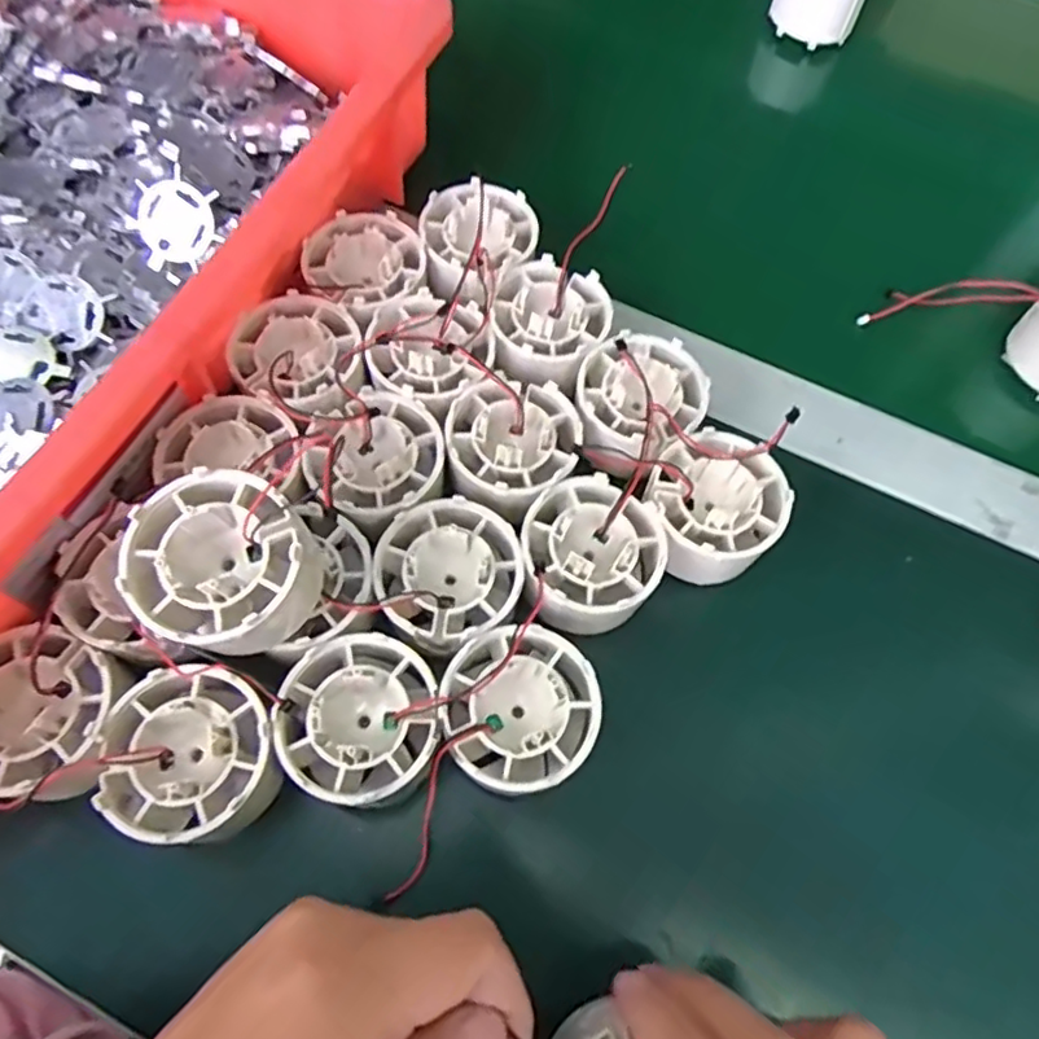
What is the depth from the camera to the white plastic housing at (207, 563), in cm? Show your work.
Edges: (117, 562), (326, 562)
Real span across the line of sight ≈ 6.5 cm
Span in pixels = 326 − 117 = 209 px
Focal length ≈ 730 px
Depth = focal length × real span / span in pixels = 730 × 6.5 / 209 = 22.7 cm
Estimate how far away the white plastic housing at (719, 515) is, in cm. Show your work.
Edges: (712, 427), (712, 586)
Real span across the line of sight ≈ 6.1 cm
Span in pixels = 586 − 427 = 159 px
Depth = focal length × real span / span in pixels = 730 × 6.1 / 159 = 28.0 cm
